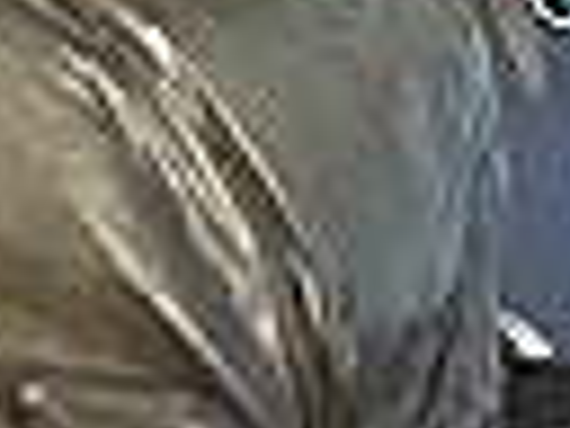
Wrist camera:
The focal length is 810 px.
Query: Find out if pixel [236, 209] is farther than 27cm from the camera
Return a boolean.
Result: false
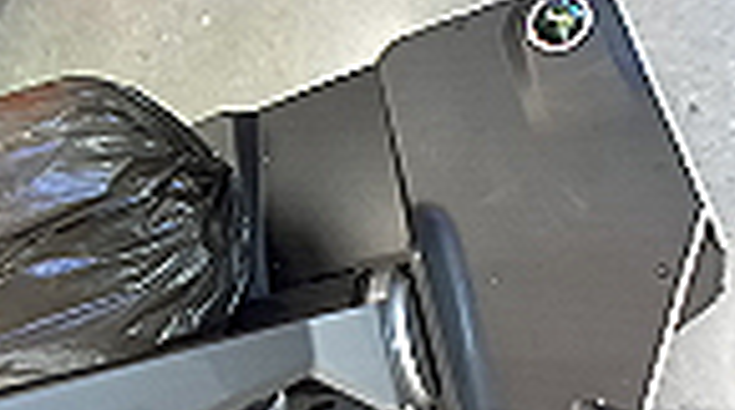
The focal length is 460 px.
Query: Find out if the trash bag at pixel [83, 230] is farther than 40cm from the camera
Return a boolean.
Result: false
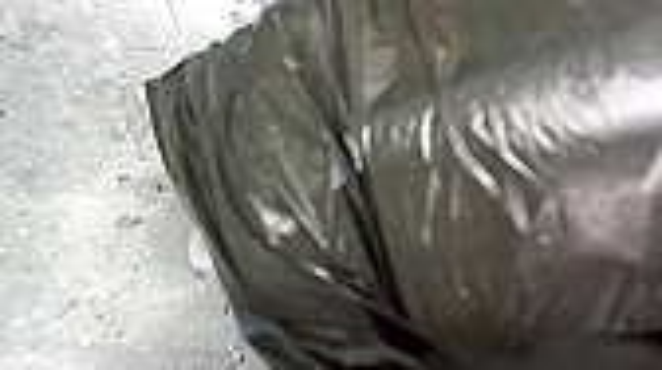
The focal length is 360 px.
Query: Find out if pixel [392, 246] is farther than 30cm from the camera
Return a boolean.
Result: false
